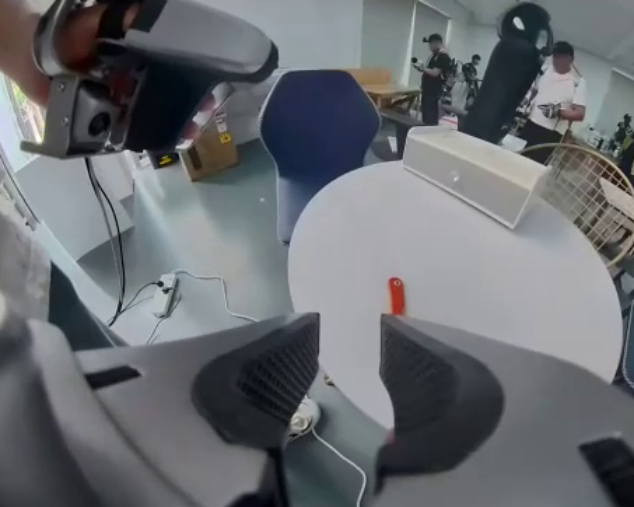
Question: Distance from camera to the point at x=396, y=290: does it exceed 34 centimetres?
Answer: no

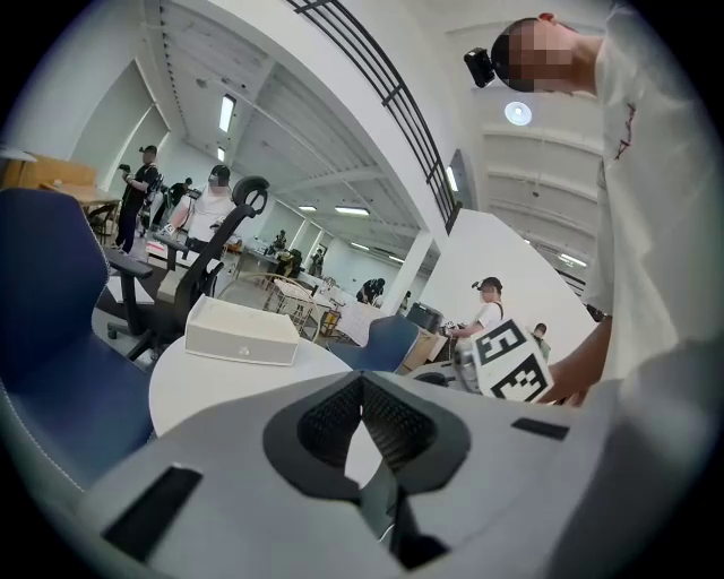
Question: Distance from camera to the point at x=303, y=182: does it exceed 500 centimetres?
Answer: no

